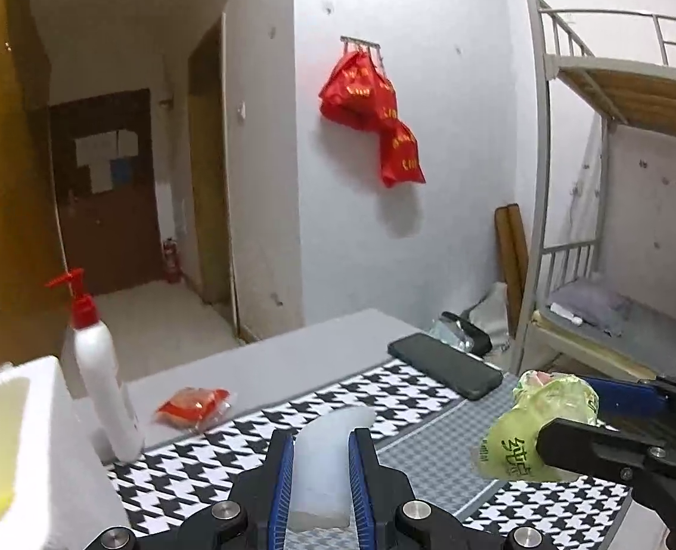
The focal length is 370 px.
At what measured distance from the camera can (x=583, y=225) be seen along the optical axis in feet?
6.074

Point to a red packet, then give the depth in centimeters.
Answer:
[194,403], 36.6 centimeters

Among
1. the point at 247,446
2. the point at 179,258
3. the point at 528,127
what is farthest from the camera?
the point at 179,258

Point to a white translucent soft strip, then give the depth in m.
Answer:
(326, 466), 0.112 m

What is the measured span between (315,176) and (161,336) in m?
1.620

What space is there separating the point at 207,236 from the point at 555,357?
247.9cm

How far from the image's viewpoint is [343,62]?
126.9 cm

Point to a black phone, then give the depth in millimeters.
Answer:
(445,364), 469 millimeters

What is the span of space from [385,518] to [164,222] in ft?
12.716

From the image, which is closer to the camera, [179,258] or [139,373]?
[139,373]

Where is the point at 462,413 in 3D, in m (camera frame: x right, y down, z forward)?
(0.147, 0.154, 0.386)

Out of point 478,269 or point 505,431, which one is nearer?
point 505,431

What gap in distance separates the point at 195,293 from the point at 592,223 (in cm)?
309.9

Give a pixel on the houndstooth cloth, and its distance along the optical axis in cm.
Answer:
(305,407), 40.2 cm

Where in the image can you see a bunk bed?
(666,339)

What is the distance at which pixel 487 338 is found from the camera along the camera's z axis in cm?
160.5

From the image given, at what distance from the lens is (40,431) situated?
121 millimetres

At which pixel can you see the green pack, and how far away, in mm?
[537, 425], 117 mm

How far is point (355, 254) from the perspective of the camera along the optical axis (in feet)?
5.148

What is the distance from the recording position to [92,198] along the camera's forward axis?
2.963 meters

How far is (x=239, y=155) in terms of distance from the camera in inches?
69.56

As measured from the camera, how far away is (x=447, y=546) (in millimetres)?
58

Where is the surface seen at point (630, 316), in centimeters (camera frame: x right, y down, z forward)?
(140.0, 11.3, 133.6)
